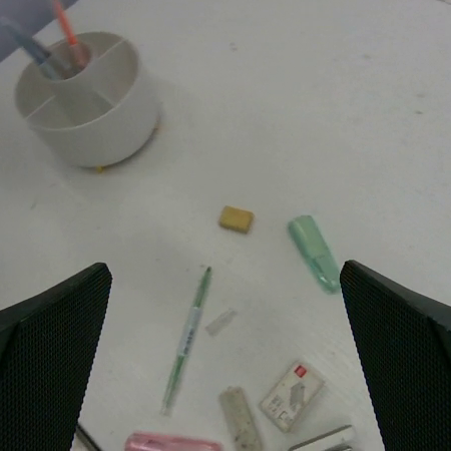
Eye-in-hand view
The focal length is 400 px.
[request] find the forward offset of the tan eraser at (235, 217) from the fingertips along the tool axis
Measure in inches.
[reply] Around 7.4in to go.
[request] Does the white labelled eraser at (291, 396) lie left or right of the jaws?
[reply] Right, as far as I can tell.
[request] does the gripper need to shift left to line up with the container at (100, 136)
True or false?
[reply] true
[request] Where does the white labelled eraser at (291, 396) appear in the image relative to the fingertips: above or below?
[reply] The white labelled eraser at (291, 396) appears below the fingertips in the image.
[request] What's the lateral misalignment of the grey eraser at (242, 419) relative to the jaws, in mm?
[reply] That's 13mm right.
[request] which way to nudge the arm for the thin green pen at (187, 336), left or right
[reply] My answer: left.
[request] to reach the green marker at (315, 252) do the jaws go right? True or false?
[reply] true
